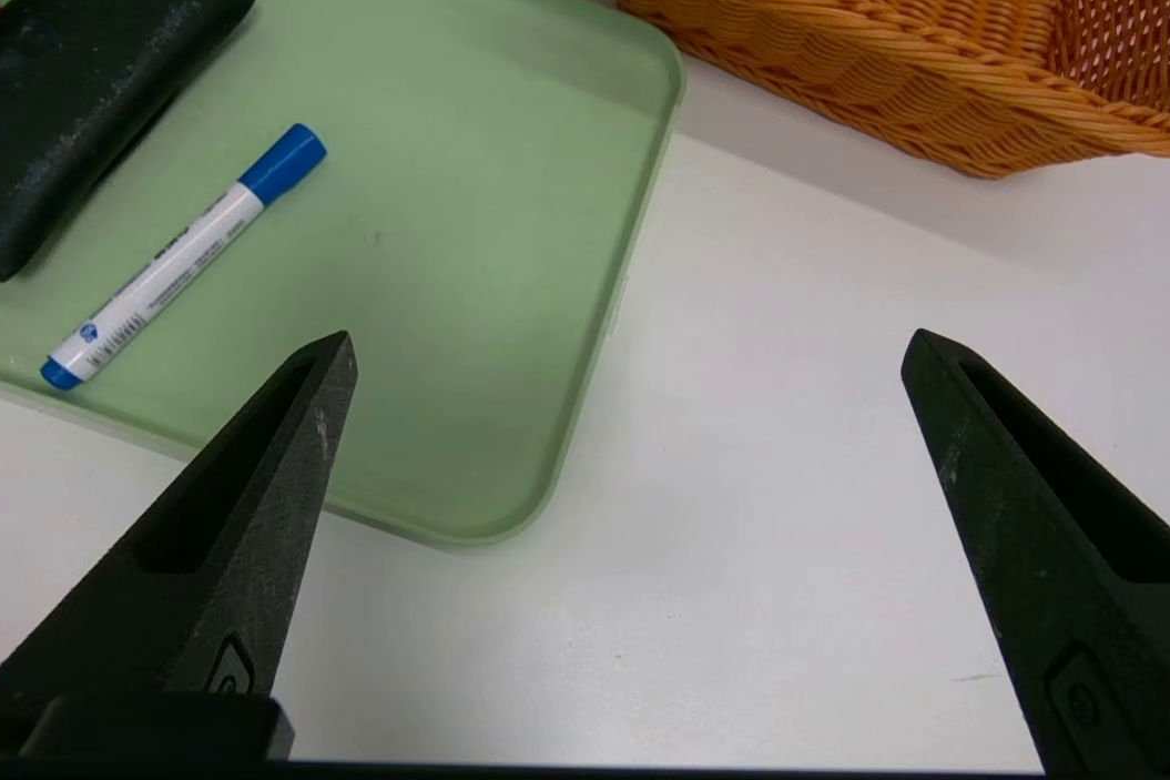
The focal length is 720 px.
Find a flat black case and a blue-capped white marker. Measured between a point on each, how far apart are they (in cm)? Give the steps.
Flat black case: pixel (27, 115), depth ≈ 27.1 cm
Blue-capped white marker: pixel (181, 253), depth ≈ 28.6 cm
Difference in the image plane ≈ 7.1 cm
Depth difference = 28.6 - 27.1 = 1.5 cm
Distance = √(difference in the image plane² + depth difference²) = √(7.1² + 1.5²) = 7.3 cm
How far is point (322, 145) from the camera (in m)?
0.31
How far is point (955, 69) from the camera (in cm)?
28.0
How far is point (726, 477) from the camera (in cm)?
30.8
